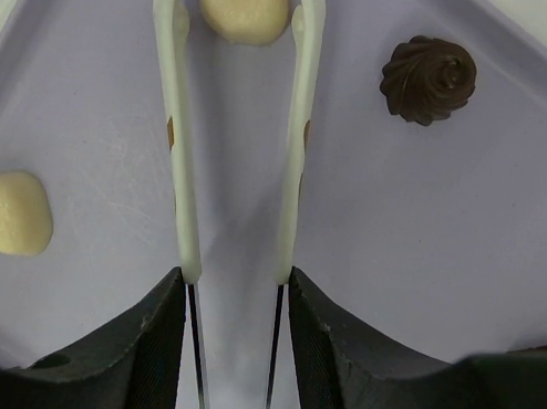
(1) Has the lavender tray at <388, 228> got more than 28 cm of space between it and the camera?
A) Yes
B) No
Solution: B
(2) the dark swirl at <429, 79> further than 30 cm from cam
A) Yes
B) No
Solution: B
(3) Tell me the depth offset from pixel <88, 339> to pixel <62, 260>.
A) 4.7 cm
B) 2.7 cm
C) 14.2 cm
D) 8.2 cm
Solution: D
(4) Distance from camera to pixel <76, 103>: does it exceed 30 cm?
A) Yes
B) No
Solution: B
